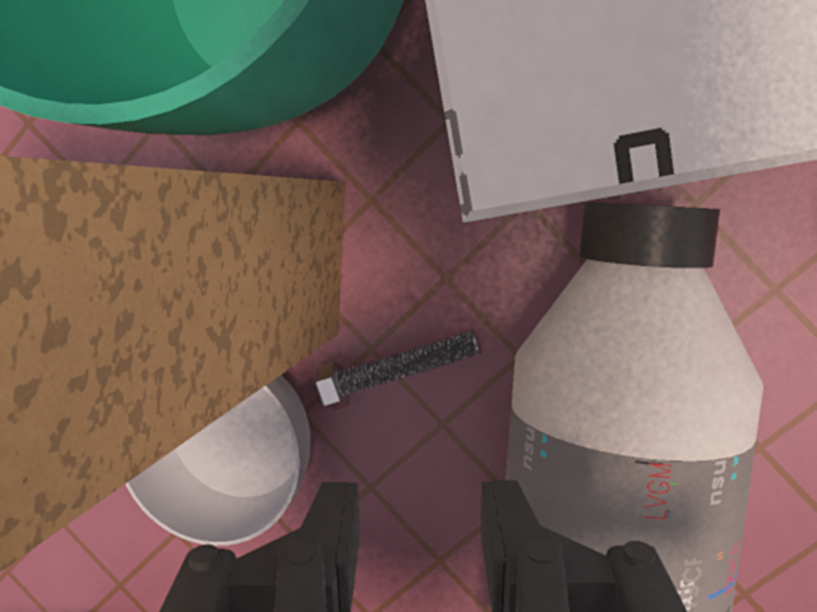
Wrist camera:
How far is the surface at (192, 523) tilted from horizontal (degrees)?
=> 86
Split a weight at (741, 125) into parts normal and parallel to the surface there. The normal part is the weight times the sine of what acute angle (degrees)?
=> 90
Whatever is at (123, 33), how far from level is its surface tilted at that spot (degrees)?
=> 72
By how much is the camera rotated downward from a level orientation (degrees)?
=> 76
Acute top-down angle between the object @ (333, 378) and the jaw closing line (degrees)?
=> 19
